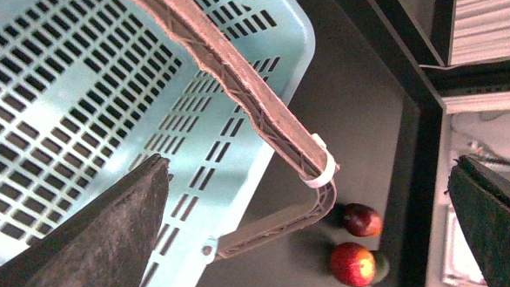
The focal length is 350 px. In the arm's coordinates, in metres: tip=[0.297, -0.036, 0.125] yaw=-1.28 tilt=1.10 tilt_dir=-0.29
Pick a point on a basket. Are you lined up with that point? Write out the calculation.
Basket: pixel (100, 92)
Going straight down, the gripper lands at: (3, 187)
Offset right in the image ~ 0.067 m
Offset up in the image ~ 0.110 m
Image right, in the arm's axes = (cos(yaw), sin(yaw)) = (cos(-1.28), sin(-1.28)) = (0.287, -0.958)
Image up, in the arm's axes = (-sin(yaw), cos(yaw)) = (0.958, 0.287)
Move = offset right * image right + offset up * image up = 0.067 * (0.287, -0.958) + 0.110 * (0.958, 0.287) = (0.125, -0.033) m
Target = tip + move = (0.297, -0.036) + (0.125, -0.033) = (0.422, -0.069) m
Distance to move = sqrt(0.125**2 + (-0.033)**2) = 0.129 m
Lined up (within 0.02 m)? 0.129 >= 0.02, so no
